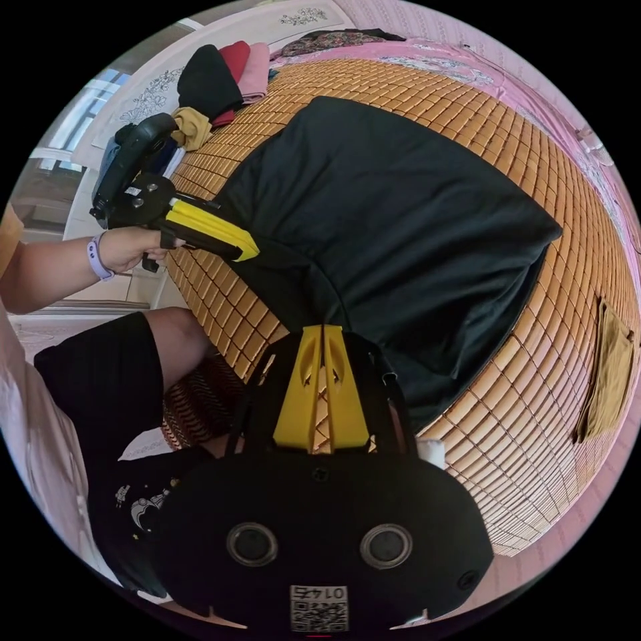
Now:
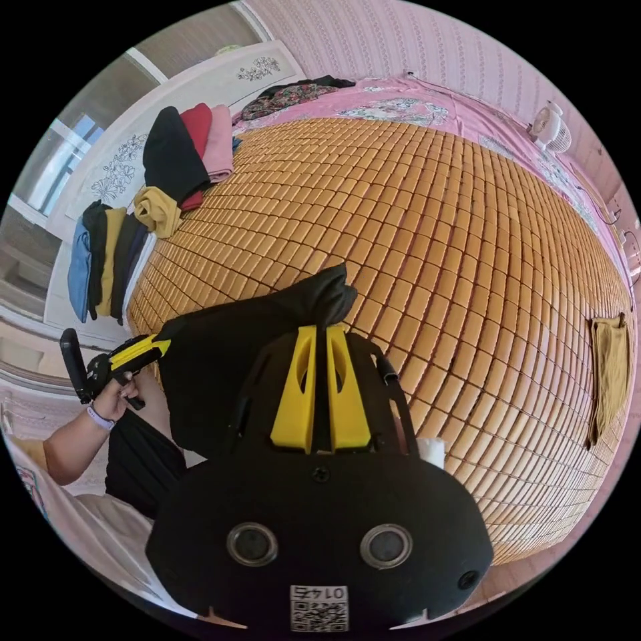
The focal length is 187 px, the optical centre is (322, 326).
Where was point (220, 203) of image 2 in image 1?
[250, 119]
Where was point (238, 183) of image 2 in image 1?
[269, 104]
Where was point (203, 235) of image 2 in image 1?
[231, 143]
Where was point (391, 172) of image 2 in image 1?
[415, 104]
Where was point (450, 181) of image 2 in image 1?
[471, 122]
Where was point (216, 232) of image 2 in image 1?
[243, 140]
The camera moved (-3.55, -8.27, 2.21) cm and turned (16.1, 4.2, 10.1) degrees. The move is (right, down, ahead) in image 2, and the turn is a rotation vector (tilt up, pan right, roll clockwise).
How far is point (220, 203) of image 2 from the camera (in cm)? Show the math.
In image 1: (250, 119)
Lens distortion: too large to triangulate
Estimated depth ≈ 33.0 cm
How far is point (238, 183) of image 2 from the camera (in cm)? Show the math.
In image 1: (269, 104)
Lens distortion: too large to triangulate
Estimated depth ≈ 33.1 cm
